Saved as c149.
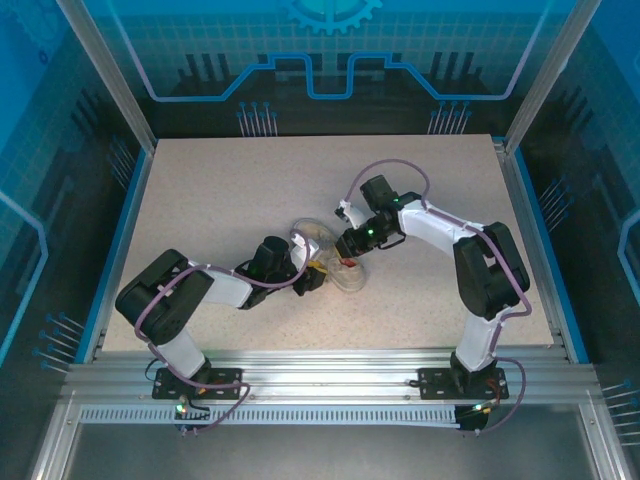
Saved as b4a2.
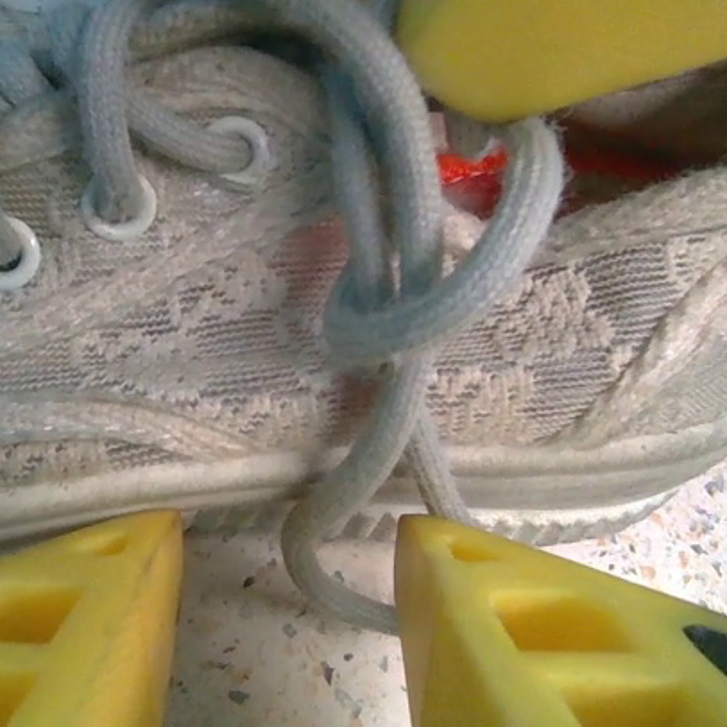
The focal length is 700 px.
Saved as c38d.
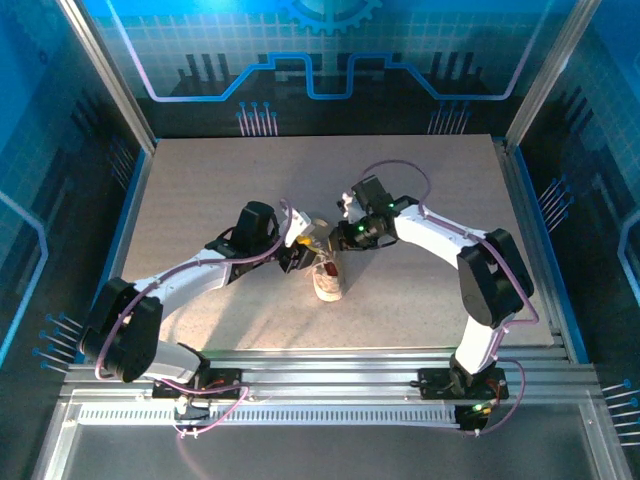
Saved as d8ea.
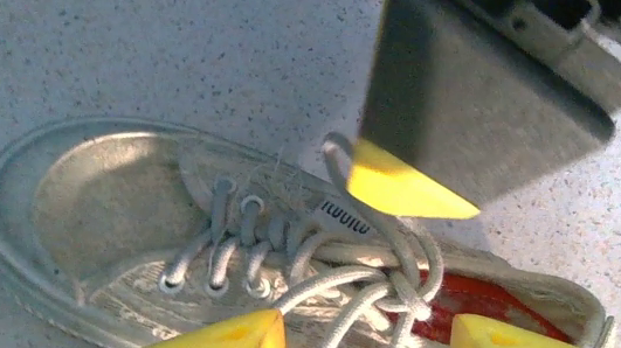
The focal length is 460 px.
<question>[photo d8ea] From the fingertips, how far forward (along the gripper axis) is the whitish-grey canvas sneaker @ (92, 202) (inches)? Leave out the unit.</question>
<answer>3.2</answer>
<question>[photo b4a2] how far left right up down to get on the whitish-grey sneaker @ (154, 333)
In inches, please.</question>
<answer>0.6 left, 1.2 up</answer>
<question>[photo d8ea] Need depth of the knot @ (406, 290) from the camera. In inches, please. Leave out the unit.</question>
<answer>5.7</answer>
